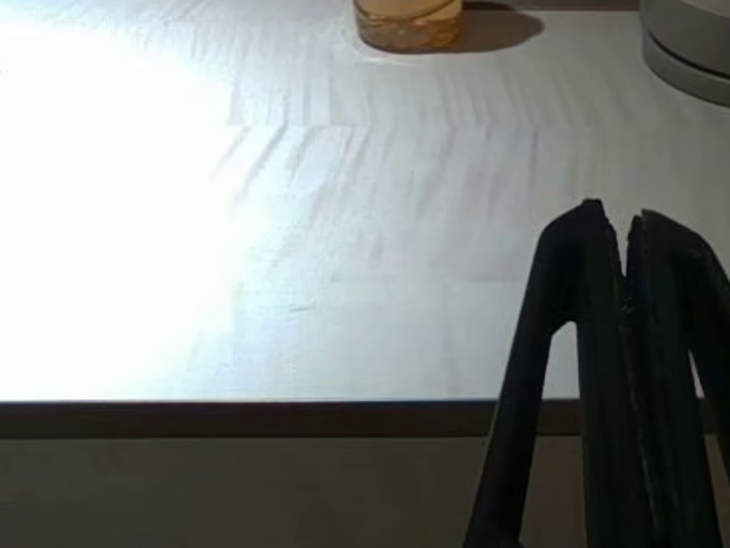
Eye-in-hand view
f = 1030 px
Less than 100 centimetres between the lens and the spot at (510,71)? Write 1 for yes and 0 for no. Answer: 1
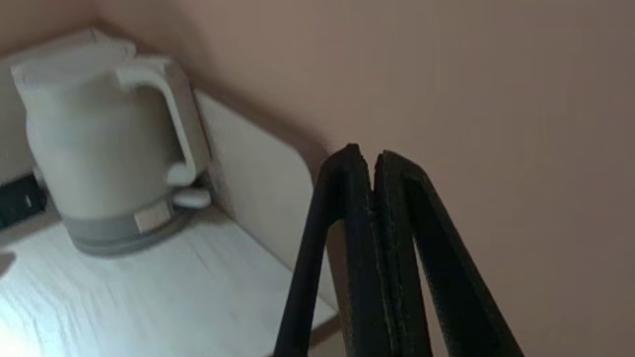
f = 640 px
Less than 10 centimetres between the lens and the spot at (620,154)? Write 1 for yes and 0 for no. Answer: 0
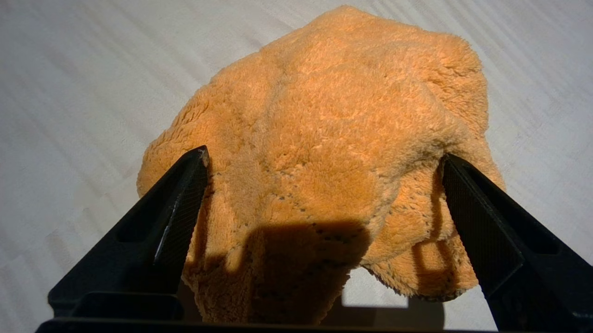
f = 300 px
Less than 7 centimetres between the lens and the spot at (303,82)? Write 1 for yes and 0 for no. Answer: 0
